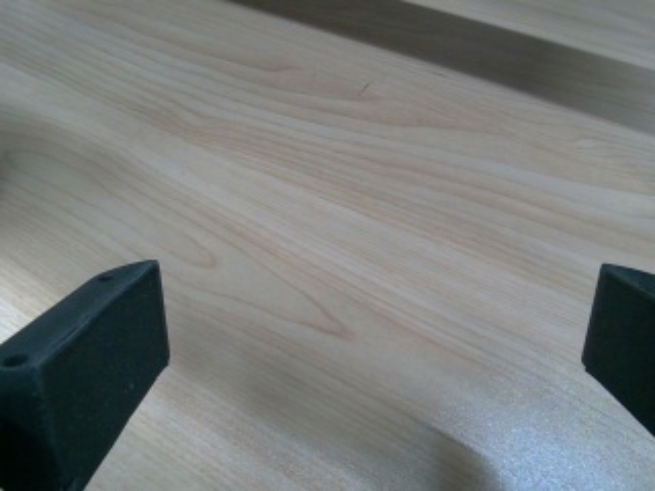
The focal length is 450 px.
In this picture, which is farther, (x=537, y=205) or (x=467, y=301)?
(x=537, y=205)

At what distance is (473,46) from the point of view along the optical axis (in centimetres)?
19.3

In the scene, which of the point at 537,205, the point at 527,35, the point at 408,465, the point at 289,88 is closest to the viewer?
the point at 408,465

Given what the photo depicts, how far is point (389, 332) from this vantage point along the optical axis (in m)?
0.094

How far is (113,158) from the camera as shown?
12.4 centimetres

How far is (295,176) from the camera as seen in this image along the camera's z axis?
125 millimetres

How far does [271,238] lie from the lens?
109 millimetres

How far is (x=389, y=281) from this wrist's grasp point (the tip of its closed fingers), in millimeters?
10

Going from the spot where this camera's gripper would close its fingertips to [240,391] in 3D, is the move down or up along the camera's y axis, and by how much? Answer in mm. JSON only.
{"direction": "down", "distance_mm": 21}

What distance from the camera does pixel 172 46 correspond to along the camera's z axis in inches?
6.69

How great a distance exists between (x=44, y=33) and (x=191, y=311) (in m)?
0.142

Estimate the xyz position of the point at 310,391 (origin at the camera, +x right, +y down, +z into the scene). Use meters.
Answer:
(-0.003, 0.028, 0.084)

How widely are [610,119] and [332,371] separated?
146 mm

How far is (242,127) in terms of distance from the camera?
139mm

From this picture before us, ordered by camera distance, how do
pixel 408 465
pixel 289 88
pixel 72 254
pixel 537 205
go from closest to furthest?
pixel 408 465, pixel 72 254, pixel 537 205, pixel 289 88

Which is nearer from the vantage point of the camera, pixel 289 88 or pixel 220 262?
pixel 220 262

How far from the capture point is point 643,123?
161 millimetres

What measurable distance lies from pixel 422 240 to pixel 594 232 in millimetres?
50

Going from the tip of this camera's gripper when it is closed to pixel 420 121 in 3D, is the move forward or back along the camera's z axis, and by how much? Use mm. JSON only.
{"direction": "forward", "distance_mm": 37}

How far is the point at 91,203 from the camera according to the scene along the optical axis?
112 millimetres

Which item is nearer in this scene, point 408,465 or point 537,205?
point 408,465

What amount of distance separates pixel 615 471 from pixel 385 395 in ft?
0.141

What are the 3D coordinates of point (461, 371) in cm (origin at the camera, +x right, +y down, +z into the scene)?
(2.7, 2.6, 9.0)

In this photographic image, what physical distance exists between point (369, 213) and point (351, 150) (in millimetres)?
27

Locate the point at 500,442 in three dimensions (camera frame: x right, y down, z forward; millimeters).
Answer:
(32, 36, 81)

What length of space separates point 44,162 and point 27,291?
0.044 meters

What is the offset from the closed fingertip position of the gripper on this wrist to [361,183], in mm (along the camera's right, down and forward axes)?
(-1, -24, 14)
